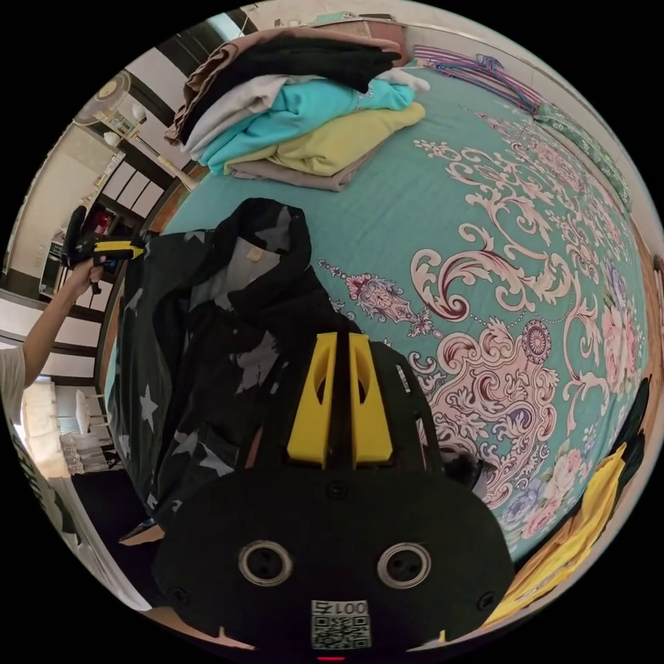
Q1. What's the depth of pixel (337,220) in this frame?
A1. 23.7 centimeters

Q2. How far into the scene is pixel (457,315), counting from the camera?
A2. 19.0 centimeters

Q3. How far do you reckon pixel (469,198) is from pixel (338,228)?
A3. 20.9 centimeters

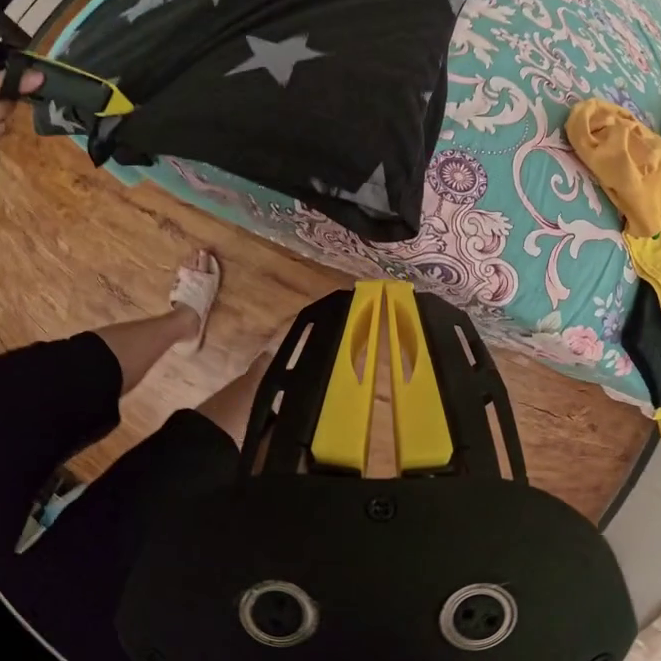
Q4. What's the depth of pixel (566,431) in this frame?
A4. 91.9 centimeters

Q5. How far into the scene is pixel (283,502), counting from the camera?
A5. 5.3 centimeters

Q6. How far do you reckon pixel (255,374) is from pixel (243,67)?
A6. 68.2 centimeters

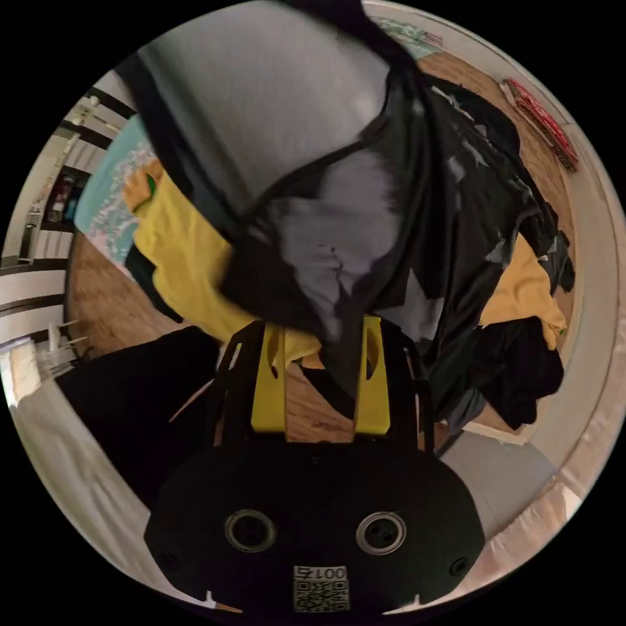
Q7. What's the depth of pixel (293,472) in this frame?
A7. 4.1 centimeters

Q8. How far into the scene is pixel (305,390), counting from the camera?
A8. 105.6 centimeters

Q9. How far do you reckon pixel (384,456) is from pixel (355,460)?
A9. 1.0 centimeters

